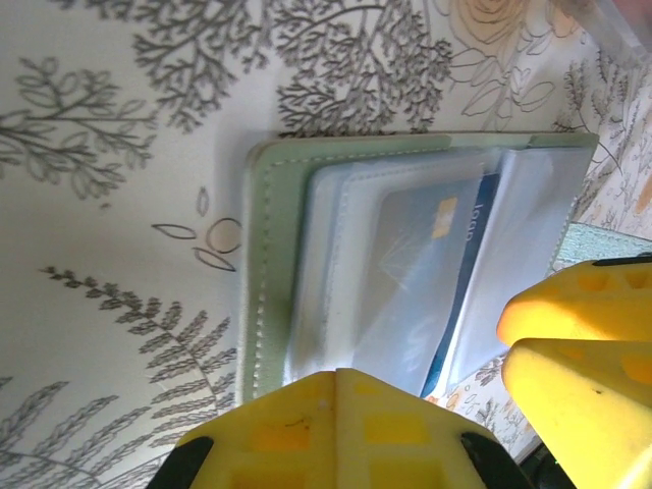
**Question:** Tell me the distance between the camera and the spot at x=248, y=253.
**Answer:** Depth: 7.9 cm.

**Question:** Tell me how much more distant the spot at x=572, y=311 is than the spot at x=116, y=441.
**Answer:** The spot at x=572, y=311 is farther by 4.0 cm.

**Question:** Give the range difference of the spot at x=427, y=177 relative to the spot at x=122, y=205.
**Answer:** The spot at x=427, y=177 is 3.3 cm farther back.

